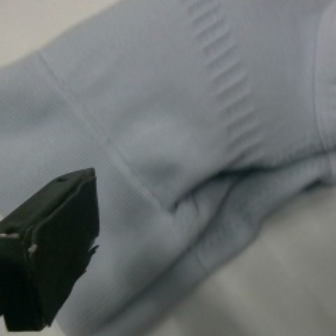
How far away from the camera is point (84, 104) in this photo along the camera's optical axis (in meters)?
0.150

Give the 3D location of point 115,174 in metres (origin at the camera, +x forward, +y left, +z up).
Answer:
(0.136, 0.023, -0.003)

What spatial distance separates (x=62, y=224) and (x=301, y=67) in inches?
4.84

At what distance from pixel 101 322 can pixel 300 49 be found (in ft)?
0.479

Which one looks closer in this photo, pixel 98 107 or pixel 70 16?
pixel 98 107

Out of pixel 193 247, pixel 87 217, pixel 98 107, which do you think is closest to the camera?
pixel 87 217

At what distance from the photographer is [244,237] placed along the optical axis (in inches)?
5.16

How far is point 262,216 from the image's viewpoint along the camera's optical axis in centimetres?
13.2

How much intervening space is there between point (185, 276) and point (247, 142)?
2.50 inches

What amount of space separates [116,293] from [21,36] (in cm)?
21.3

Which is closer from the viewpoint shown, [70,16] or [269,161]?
[269,161]

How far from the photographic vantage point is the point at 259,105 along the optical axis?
5.28 inches

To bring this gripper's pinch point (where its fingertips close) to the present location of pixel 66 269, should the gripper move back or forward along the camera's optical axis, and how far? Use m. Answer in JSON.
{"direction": "back", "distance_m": 0.035}

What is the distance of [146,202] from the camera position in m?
0.137

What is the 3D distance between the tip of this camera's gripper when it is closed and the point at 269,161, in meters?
0.036

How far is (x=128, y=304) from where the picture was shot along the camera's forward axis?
120 mm

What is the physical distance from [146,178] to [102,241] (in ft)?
0.108

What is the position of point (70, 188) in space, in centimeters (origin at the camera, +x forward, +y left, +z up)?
(8.2, 2.5, -0.5)

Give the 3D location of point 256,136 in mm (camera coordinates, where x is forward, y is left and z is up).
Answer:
(134, -40, 14)

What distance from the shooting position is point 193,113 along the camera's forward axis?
13.9 centimetres

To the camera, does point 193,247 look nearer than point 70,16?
Yes

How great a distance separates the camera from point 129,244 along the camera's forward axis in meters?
0.132

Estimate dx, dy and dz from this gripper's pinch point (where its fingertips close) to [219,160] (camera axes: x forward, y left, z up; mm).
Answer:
(24, -4, 10)

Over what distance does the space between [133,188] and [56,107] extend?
5.7cm

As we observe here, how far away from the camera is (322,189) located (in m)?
0.141

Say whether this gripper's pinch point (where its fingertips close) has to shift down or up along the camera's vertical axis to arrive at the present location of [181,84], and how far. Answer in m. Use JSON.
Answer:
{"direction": "up", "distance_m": 0.045}

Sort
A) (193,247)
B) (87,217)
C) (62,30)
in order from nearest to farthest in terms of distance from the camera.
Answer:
(87,217)
(193,247)
(62,30)
